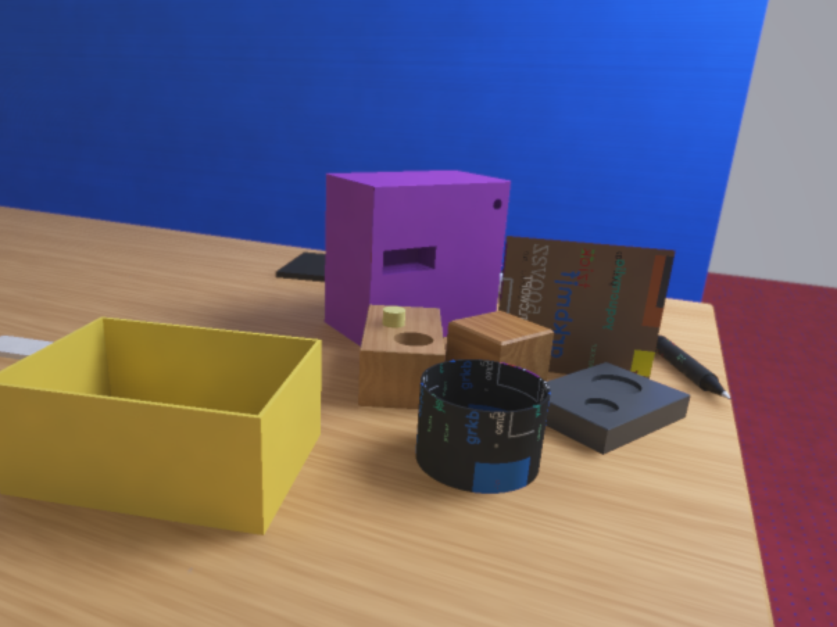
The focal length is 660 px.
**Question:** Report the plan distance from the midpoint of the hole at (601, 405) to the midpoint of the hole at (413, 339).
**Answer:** about 0.102 m

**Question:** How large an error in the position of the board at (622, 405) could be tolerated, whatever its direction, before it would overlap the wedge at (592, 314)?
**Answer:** about 0.006 m

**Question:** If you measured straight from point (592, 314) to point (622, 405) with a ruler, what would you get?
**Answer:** about 0.074 m

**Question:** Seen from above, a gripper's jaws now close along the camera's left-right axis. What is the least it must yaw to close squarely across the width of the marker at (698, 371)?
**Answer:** about 7 deg

